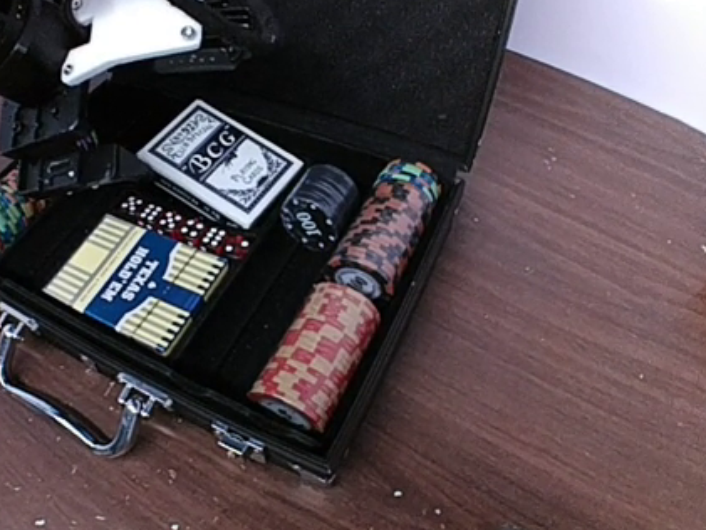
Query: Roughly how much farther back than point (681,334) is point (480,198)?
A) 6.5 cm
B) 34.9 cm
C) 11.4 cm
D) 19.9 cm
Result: A)
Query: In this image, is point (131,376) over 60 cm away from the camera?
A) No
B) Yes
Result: A)
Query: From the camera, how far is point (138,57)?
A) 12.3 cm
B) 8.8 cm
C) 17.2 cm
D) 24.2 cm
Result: D)
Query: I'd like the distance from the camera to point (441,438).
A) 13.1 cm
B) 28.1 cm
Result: B)
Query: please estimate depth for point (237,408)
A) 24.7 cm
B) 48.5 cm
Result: A)
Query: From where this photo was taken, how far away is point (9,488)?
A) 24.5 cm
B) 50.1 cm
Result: A)
